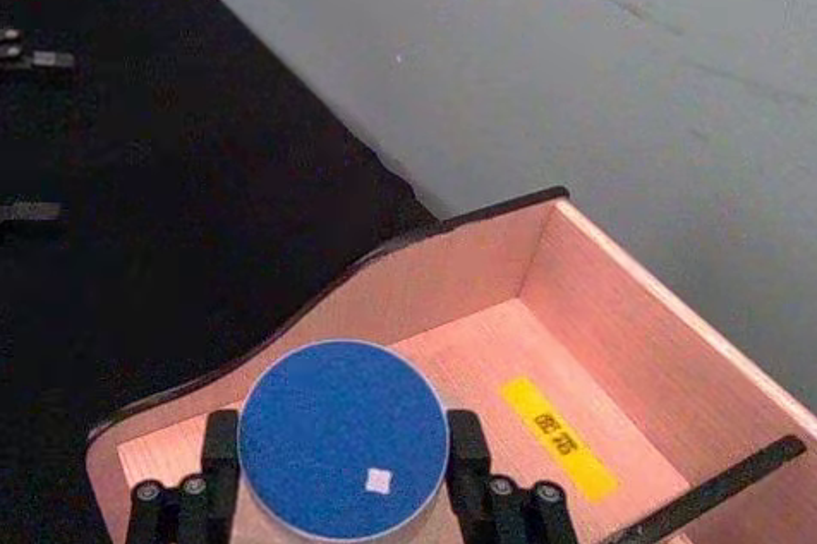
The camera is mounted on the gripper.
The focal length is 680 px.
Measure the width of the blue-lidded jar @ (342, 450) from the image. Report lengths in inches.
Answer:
1.8
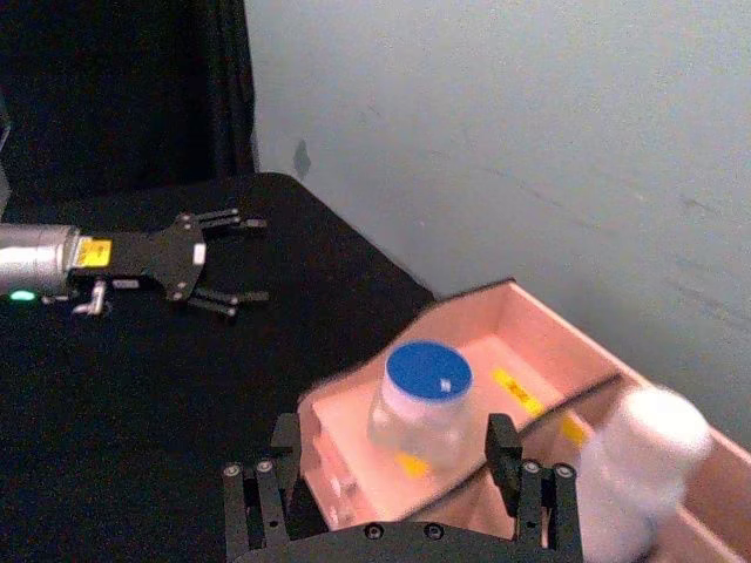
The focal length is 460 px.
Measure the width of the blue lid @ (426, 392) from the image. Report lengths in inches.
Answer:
1.9
